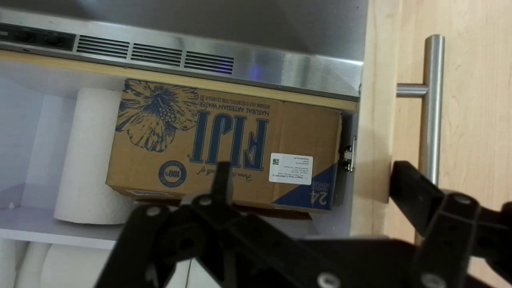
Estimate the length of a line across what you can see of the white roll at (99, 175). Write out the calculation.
Actual size ≈ 27.1 cm
Edges: (90, 223), (116, 91)
Apparent size = sqrt((116 - 90)^2 + (223 - 91)^2) = 135 px
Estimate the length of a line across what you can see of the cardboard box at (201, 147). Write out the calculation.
Actual size ≈ 38.9 cm
Edges: (115, 136), (336, 166)
Apparent size = sqrt((336 - 115)^2 + (166 - 136)^2) = 223 px
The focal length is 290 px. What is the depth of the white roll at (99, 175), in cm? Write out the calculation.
Depth = focal length * actual size / apparent size = 290 * 27.1 / 135 = 58.2 cm
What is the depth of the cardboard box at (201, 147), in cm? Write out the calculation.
Depth = focal length * actual size / apparent size = 290 * 38.9 / 223 = 50.6 cm
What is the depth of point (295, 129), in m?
0.53
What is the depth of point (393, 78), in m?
0.16
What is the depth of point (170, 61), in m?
0.50
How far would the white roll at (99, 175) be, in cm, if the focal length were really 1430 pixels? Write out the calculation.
Depth = focal length * actual size / apparent size = 1430 * 27.1 / 135 = 287.1 cm
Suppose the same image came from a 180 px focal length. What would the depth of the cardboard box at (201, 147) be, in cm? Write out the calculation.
Depth = focal length * actual size / apparent size = 180 * 38.9 / 223 = 31.4 cm
